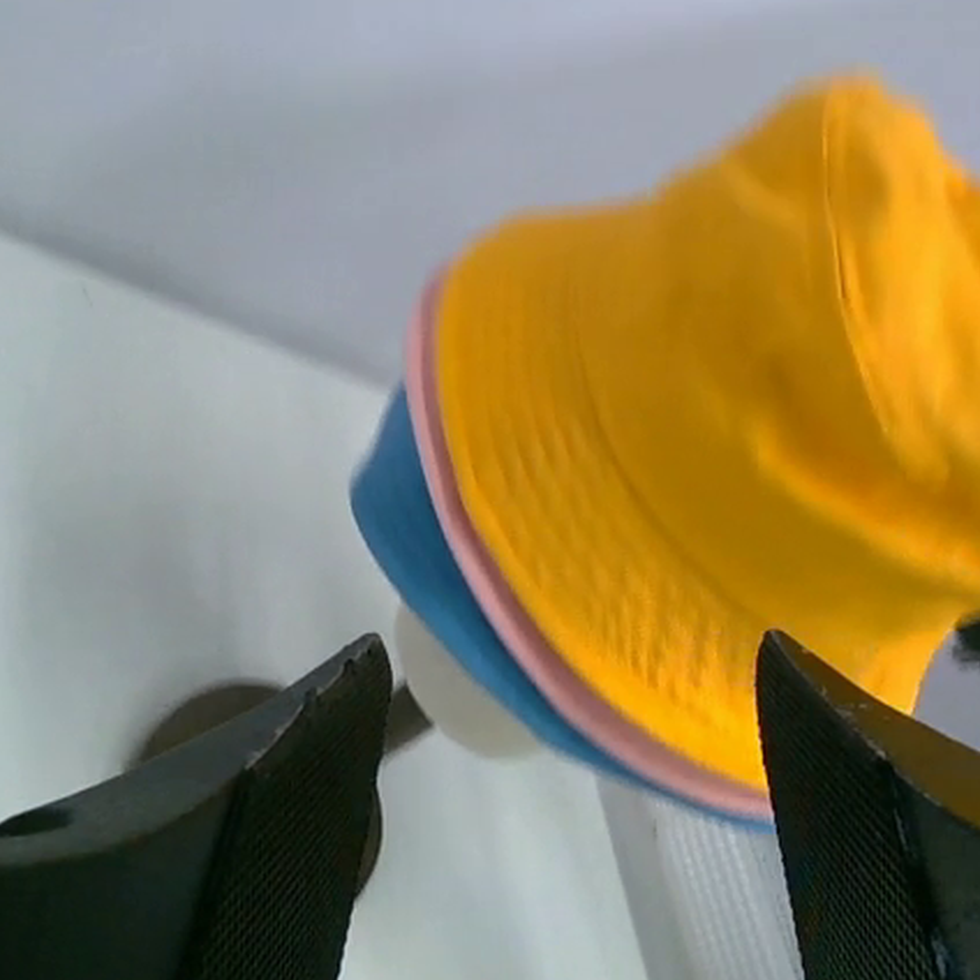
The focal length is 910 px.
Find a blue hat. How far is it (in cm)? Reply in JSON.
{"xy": [396, 516], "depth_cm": 28.3}
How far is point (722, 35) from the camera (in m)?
0.64
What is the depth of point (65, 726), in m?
0.47
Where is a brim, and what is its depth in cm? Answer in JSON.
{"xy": [606, 585], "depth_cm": 26.5}
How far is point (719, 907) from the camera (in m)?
0.79
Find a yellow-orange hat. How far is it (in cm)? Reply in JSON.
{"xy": [807, 389], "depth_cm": 23.3}
